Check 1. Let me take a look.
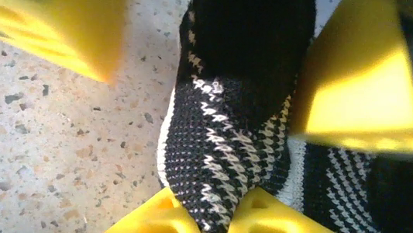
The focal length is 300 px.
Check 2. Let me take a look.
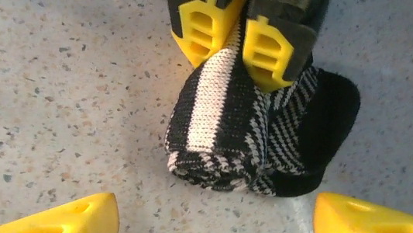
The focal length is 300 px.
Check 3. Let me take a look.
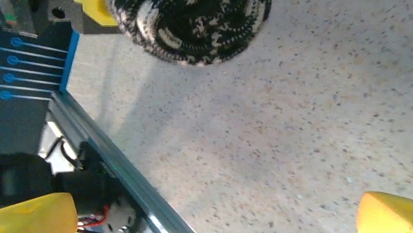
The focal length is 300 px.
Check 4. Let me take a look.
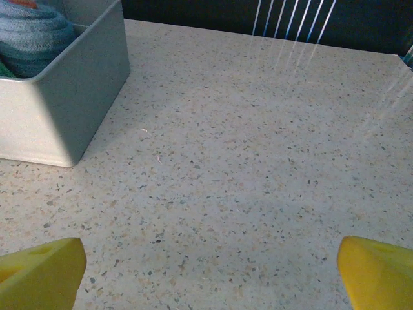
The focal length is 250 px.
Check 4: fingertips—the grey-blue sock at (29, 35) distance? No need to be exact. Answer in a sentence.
The distance from the fingertips to the grey-blue sock at (29, 35) is 17 cm.
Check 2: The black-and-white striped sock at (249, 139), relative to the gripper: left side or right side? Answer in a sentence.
Relative to the end effector, the black-and-white striped sock at (249, 139) falls on the right.
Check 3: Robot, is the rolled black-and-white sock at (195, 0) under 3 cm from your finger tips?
no
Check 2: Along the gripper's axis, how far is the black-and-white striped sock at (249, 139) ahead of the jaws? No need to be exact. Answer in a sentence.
For the fingertips to be even with the black-and-white striped sock at (249, 139), the arm must advance 3 cm.
